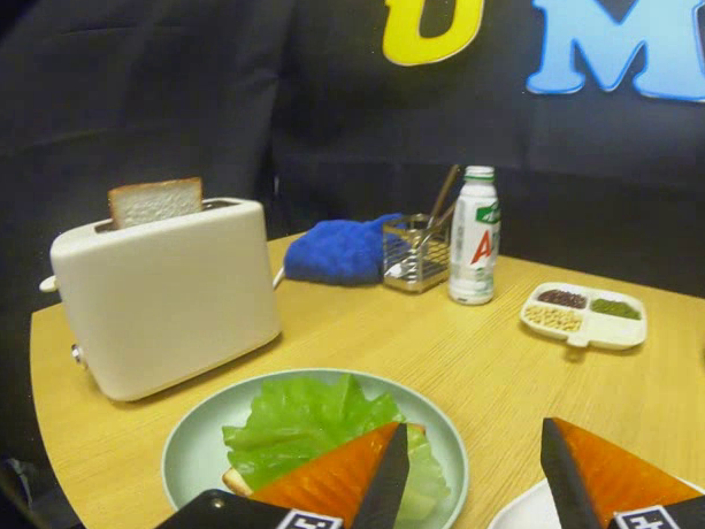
What depth does the camera see the pale green plate seen at (197, 450) at?
(A) 22.5 cm
(B) 33.9 cm
Answer: A
The wooden table seen at (503, 368) is less than 18 cm from camera, true?
(A) Yes
(B) No
Answer: B
From the camera, how far is the blue cloth seen at (338, 251)?
(A) 57.0 cm
(B) 92.4 cm
Answer: A
